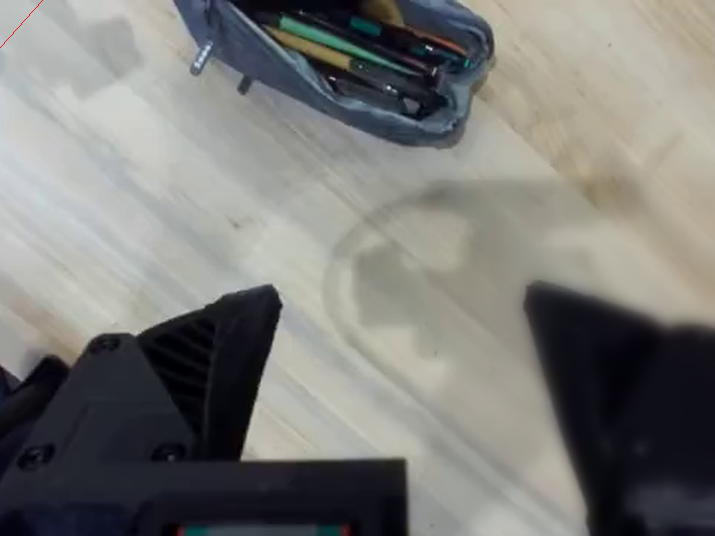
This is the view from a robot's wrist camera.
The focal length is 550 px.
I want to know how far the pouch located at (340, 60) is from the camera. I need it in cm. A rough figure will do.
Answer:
40 centimeters
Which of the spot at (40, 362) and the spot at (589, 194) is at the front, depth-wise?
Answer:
the spot at (589, 194)
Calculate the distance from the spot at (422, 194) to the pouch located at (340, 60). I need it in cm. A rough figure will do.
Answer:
12 centimeters
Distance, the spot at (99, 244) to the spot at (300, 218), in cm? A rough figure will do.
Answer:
18 centimeters
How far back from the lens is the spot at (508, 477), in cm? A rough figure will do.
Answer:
48 centimeters
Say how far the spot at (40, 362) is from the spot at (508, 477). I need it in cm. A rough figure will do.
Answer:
43 centimeters
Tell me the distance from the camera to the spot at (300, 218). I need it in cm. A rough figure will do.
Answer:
46 centimeters
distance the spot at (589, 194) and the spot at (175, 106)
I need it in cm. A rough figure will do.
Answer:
35 centimeters
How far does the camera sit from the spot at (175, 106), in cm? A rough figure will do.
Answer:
46 centimeters
